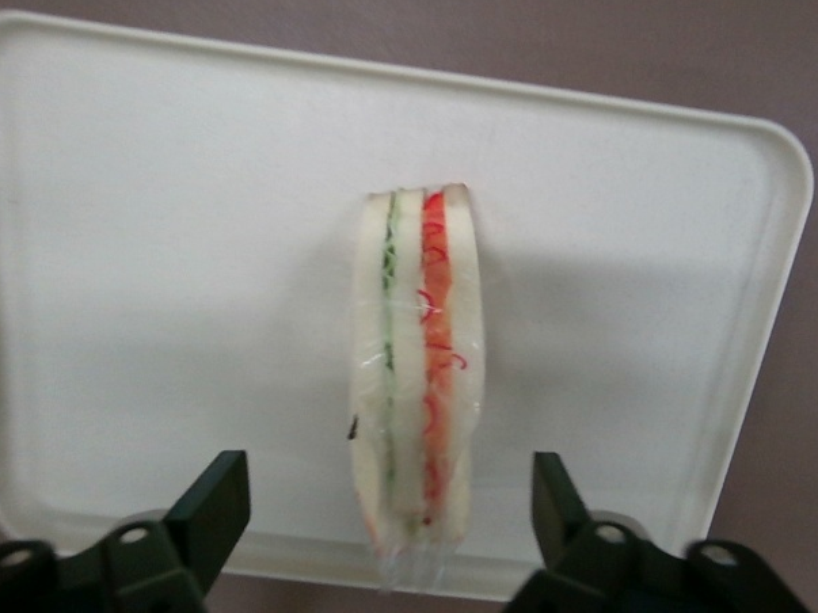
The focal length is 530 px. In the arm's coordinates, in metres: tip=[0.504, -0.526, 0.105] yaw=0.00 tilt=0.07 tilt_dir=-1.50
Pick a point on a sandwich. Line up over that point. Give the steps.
Sandwich: pixel (415, 410)
Going straight down, the gripper lands at: (399, 417)
Offset right in the picture ≈ 0.006 m
Offset up in the picture ≈ 0.002 m
Picture right, in the arm's axes = (cos(yaw), sin(yaw)) = (cos(0.00), sin(0.00)) = (1.000, 0.000)
Picture up, in the arm's axes = (-sin(yaw), cos(yaw)) = (0.000, 1.000)
Move = offset right * picture right + offset up * picture up = 0.006 * (1.000, 0.000) + 0.002 * (0.000, 1.000) = (0.006, 0.002) m
New position = tip + move = (0.504, -0.526) + (0.006, 0.002) = (0.510, -0.524) m
Length of the move = sqrt(0.006^2 + 0.002^2) = 0.006 m
Already lined up (within 0.02 m)? 0.006 < 0.02, so yes
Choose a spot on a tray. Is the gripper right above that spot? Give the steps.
Tray: pixel (174, 233)
Going straight down, the gripper lands at: (399, 417)
Offset right in the picture ≈ -0.107 m
Offset up in the picture ≈ 0.061 m
Picture right, in the arm's axes = (cos(yaw), sin(yaw)) = (cos(0.00), sin(0.00)) = (1.000, 0.000)
Picture up, in the arm's axes = (-sin(yaw), cos(yaw)) = (0.000, 1.000)
Move = offset right * picture right + offset up * picture up = -0.107 * (1.000, 0.000) + 0.061 * (0.000, 1.000) = (-0.107, 0.061) m
New position = tip + move = (0.504, -0.526) + (-0.107, 0.061) = (0.397, -0.465) m
Length of the move = sqrt((-0.107)^2 + 0.061^2) = 0.123 m
Lined up (within 0.02 m)? 0.123 >= 0.02, so no
